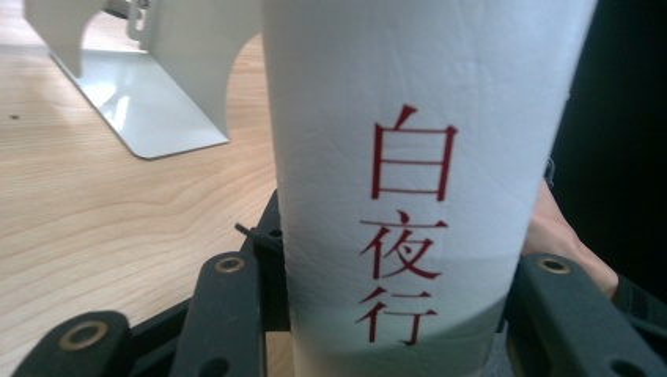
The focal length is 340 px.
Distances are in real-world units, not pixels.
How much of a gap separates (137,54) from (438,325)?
37.0 cm

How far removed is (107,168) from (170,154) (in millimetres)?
48

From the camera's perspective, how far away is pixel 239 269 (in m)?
0.07

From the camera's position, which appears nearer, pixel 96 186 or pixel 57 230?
pixel 57 230

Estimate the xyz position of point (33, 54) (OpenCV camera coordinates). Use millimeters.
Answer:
(-233, -105, 264)

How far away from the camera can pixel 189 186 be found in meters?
0.26

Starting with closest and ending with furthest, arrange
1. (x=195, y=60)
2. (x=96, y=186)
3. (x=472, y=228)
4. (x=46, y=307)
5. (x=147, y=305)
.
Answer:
(x=472, y=228) < (x=46, y=307) < (x=147, y=305) < (x=96, y=186) < (x=195, y=60)

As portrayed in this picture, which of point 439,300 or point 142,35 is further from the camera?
point 142,35

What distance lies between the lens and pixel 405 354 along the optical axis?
0.241ft

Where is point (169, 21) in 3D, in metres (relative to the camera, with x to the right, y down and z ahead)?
(-0.150, -0.153, 0.308)

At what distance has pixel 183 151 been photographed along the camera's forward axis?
0.28m

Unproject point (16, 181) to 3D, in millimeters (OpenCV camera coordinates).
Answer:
(-182, -4, 194)

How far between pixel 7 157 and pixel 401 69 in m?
0.25

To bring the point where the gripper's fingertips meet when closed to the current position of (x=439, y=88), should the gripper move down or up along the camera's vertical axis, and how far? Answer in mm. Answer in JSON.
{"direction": "up", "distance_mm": 22}

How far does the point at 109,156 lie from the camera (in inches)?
9.40

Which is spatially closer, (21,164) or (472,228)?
(472,228)

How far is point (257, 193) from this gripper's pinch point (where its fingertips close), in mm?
195

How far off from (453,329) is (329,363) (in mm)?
28

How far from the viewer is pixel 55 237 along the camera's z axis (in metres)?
0.18

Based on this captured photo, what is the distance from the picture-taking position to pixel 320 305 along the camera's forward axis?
7.2 centimetres

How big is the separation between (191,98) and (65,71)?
95 mm

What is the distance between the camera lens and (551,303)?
0.06m

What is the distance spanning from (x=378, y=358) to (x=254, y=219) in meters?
0.21

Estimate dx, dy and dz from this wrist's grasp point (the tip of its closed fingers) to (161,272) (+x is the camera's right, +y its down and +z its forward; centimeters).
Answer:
(-11.3, 4.3, 9.0)

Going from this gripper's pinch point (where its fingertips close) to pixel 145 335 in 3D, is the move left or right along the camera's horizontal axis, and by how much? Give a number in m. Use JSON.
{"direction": "left", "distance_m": 0.046}

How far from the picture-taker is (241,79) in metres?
0.41

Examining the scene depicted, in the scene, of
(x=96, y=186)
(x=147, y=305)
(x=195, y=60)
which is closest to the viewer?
(x=147, y=305)
